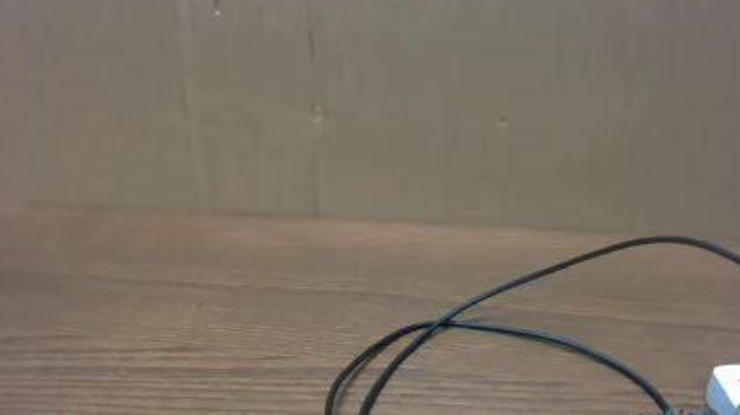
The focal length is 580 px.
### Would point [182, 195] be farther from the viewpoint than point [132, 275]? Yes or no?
yes

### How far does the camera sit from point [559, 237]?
about 0.59 m

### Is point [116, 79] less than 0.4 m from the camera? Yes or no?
no

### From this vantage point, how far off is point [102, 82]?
about 0.65 m

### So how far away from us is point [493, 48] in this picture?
about 0.56 m

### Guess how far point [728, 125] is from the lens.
about 0.55 m

